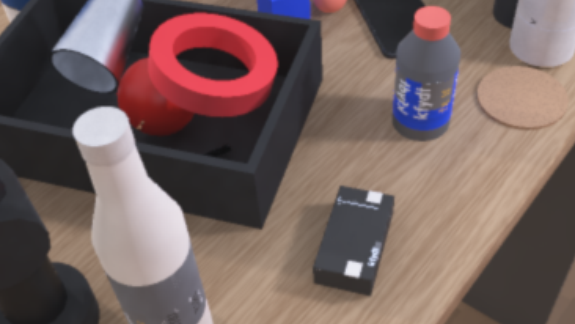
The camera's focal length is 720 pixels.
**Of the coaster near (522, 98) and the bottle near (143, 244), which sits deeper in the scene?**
The coaster.

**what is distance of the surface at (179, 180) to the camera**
24.2 inches.

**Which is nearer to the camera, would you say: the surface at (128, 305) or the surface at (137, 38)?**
The surface at (128, 305).

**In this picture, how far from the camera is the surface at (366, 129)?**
27.8 inches.

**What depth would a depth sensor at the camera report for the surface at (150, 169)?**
24.2 inches.

